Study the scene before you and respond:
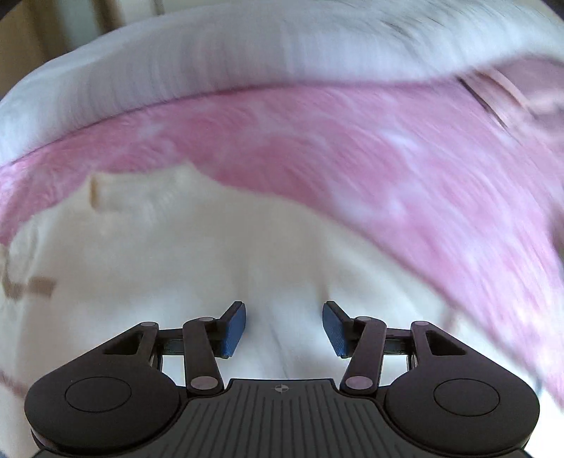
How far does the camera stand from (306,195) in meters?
0.240

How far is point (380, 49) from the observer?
294 millimetres

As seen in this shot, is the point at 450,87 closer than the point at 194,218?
No

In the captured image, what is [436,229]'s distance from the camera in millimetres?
216

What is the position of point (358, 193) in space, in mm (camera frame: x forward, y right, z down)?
(239, 72, -51)

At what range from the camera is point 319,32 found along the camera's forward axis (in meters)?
0.290

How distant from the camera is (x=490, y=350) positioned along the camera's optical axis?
0.508 feet

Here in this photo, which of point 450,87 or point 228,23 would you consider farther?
point 450,87

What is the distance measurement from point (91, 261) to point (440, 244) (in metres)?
0.330

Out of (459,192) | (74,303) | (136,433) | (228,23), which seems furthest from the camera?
(228,23)

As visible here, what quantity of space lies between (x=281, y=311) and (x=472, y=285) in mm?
168

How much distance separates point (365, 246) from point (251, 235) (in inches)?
3.72

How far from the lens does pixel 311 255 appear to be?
8.23 inches

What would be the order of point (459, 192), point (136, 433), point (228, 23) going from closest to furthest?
point (136, 433) → point (459, 192) → point (228, 23)

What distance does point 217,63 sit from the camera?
0.314 metres

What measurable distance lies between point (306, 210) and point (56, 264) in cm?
27.5

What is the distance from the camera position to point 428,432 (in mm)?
38

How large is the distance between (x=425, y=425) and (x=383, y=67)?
43.2cm

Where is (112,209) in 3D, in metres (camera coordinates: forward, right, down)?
(0.243, -0.185, -0.041)

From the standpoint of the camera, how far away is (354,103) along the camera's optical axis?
31.9cm

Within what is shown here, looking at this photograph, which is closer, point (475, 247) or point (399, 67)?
point (475, 247)

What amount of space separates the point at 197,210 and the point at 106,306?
0.401 ft

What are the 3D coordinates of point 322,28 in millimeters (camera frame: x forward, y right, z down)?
(289, 59, -325)
